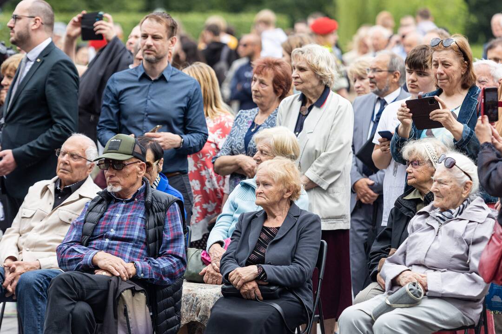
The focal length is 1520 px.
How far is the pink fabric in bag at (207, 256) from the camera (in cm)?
1113.3
